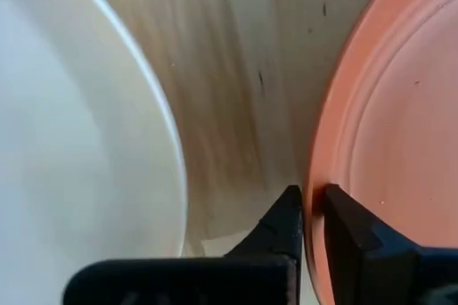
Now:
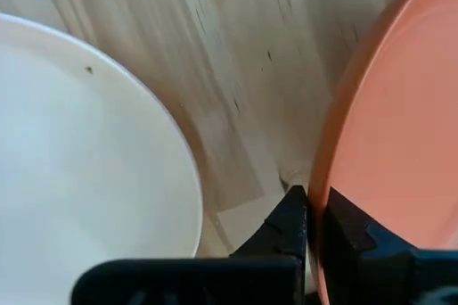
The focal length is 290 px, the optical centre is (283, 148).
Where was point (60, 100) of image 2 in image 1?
out of view
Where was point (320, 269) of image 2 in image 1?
on the gripper
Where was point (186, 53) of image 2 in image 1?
out of view
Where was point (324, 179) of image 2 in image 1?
moved
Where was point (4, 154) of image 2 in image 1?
out of view
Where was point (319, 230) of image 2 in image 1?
on the gripper
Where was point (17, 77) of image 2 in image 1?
out of view
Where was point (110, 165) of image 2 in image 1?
[40, 137]
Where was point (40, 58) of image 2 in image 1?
out of view
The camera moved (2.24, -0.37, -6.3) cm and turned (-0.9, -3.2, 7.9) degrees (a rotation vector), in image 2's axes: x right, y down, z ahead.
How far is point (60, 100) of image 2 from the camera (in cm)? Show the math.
Same point in image 1: out of view, so can't triangulate
Estimated depth ~ 15.1 cm
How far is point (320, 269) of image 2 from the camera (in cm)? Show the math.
Same point in image 1: it moves with the camera, so can't triangulate
Estimated depth ~ 9.0 cm
